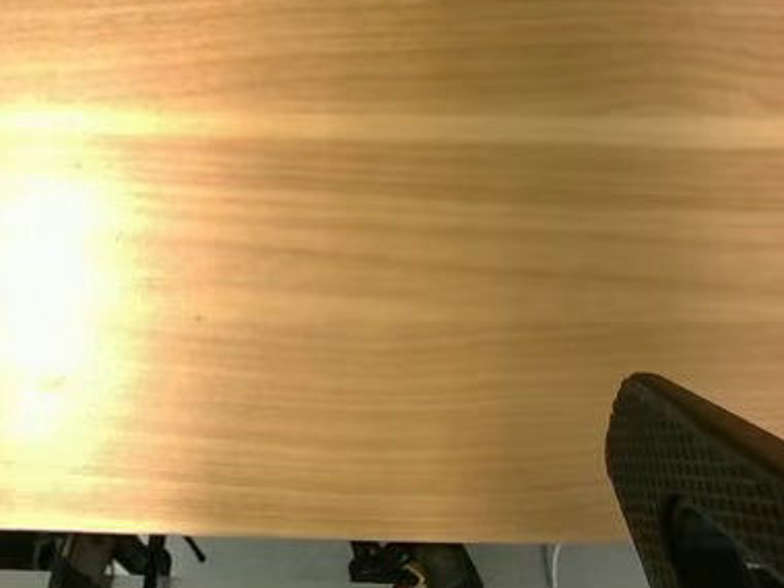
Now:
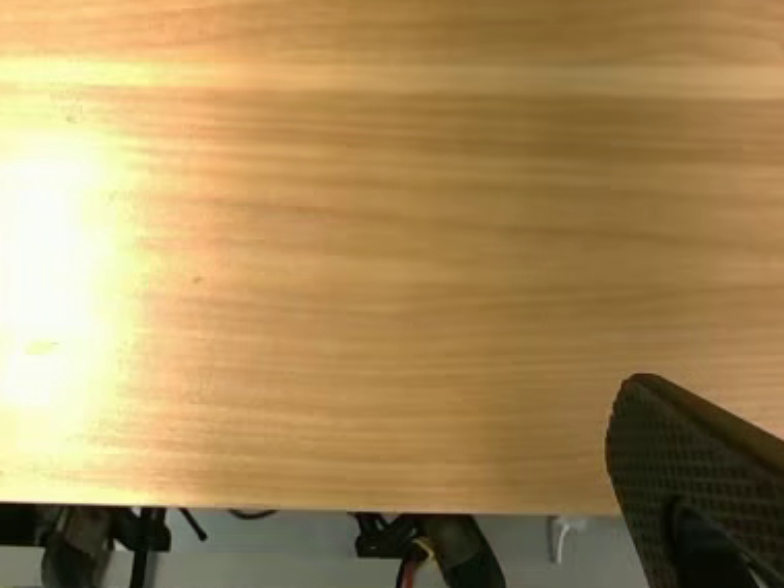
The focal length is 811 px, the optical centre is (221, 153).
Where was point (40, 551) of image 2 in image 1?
[46, 576]
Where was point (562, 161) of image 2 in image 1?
[546, 207]
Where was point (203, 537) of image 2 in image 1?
[202, 559]
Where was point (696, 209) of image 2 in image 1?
[674, 252]
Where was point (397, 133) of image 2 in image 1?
[389, 179]
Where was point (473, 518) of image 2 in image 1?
[463, 547]
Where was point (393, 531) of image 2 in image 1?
[385, 557]
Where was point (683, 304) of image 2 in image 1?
[663, 343]
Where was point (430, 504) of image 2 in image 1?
[421, 533]
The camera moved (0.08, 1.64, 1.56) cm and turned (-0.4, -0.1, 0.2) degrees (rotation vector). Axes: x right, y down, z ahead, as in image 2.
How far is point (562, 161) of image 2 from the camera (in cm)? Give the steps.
In image 1: (546, 207)
Lens distortion: small
With the camera's turn undone = (546, 207) rotated by (0.4, 0.1, -0.2) degrees = (548, 200)
Parallax in y = 200 - 161 = 39 px
Pixels from centre = 200 - 153 = 47 px
Depth = (focal length * move down - pixels from centre * move ahead) / parallax = (811 * 1.64 - 47 * 1.56) / 39 = (1330.04 - 73.32) / 39 = 1256.72 / 39 = 32.2 cm
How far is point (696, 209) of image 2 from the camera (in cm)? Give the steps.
In image 1: (674, 252)
Lens distortion: small
With the camera's turn undone = (674, 252) rotated by (0.4, 0.1, -0.2) degrees = (676, 245)
Parallax in y = 245 - 209 = 36 px
Pixels from centre = 245 - 153 = 92 px
Depth = (focal length * move down - pixels from centre * move ahead) / parallax = (811 * 1.64 - 92 * 1.56) / 36 = (1330.04 - 143.52) / 36 = 1186.52 / 36 = 33.0 cm
